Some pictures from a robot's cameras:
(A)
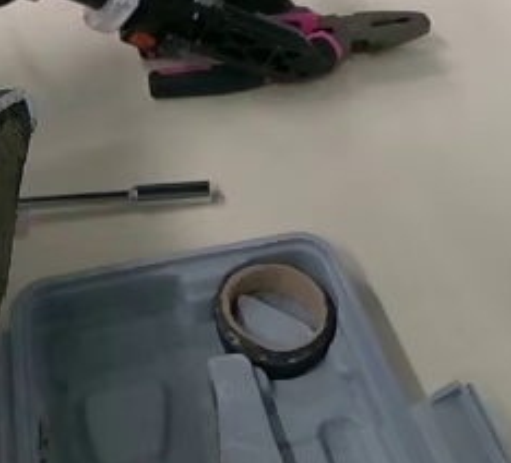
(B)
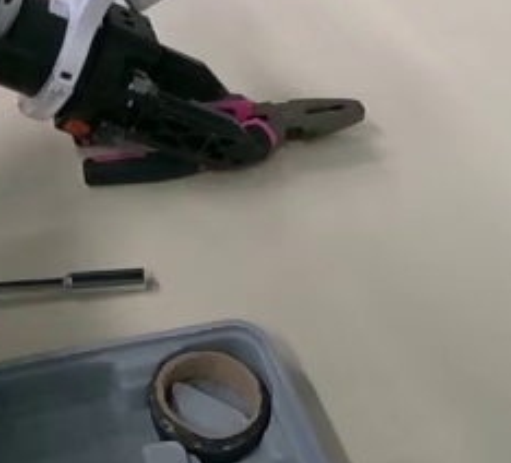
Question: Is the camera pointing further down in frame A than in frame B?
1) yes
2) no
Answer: 1

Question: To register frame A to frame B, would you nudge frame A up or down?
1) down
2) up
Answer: 1

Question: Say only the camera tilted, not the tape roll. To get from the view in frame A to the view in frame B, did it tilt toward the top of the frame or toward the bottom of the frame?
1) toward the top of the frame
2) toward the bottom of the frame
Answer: 1

